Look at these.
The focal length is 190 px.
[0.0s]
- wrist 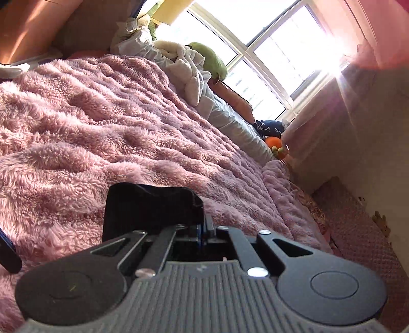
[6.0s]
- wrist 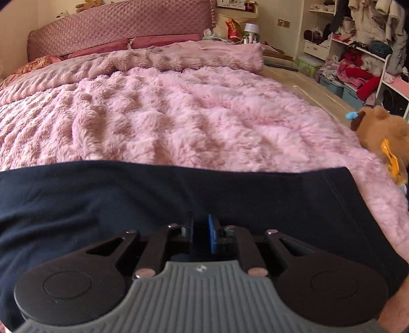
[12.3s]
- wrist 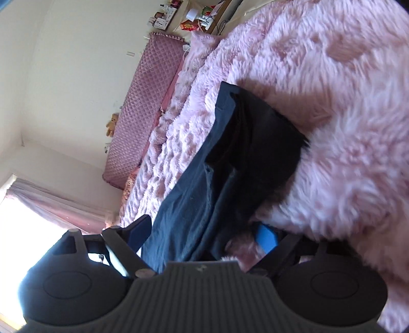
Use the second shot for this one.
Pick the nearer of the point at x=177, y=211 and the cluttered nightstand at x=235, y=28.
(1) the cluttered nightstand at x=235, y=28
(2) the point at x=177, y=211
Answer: (2) the point at x=177, y=211
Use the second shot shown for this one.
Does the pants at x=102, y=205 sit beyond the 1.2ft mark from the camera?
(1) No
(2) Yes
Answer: (1) No
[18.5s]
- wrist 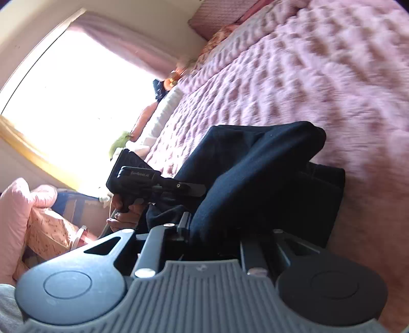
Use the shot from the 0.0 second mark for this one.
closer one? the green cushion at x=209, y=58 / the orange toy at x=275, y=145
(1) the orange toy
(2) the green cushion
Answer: (2) the green cushion
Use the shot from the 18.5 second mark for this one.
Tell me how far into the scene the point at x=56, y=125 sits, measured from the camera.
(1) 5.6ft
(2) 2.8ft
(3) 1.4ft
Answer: (1) 5.6ft
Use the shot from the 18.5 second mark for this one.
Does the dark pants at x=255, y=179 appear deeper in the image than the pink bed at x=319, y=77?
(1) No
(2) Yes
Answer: (1) No
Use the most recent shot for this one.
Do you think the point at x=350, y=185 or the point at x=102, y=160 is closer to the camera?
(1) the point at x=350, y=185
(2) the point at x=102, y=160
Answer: (1) the point at x=350, y=185
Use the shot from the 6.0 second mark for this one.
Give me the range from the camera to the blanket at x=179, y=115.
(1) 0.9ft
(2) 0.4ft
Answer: (1) 0.9ft
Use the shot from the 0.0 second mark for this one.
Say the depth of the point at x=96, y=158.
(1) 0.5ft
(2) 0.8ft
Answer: (2) 0.8ft
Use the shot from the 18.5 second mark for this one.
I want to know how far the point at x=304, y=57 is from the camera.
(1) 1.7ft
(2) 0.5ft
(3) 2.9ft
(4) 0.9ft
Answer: (4) 0.9ft
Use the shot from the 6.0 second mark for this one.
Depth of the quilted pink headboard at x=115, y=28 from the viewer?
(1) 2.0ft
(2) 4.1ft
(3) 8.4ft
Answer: (2) 4.1ft
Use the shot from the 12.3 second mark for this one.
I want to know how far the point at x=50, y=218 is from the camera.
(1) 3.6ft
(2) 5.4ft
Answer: (2) 5.4ft
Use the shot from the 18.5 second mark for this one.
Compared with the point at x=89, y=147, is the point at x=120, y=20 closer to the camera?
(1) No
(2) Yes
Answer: (2) Yes
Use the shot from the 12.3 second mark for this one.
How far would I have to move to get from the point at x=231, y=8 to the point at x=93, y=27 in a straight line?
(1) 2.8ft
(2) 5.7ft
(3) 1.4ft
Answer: (2) 5.7ft
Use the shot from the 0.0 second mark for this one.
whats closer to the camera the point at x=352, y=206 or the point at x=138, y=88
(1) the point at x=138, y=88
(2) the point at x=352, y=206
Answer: (1) the point at x=138, y=88
